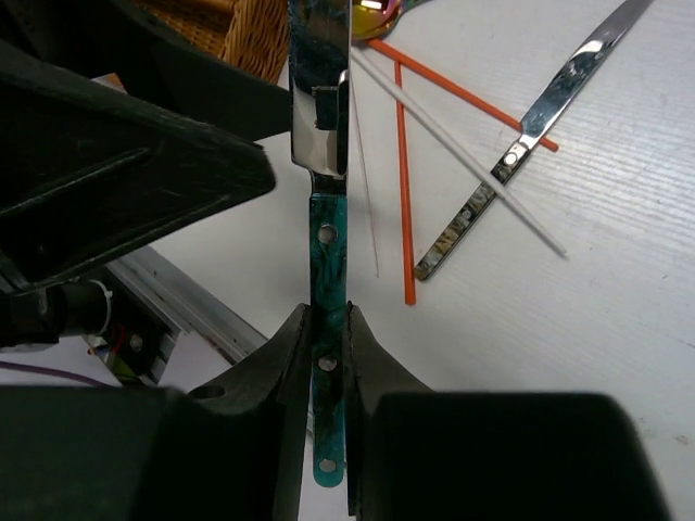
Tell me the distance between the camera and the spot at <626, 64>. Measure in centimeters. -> About 25.4 cm.
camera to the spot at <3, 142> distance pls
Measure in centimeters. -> About 11.6 cm.
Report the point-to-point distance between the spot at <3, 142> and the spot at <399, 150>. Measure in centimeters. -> About 25.7 cm.
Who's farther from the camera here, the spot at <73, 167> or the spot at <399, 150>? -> The spot at <399, 150>.
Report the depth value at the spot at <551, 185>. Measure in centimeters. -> About 27.4 cm.
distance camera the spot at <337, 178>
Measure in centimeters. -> About 12.4 cm.
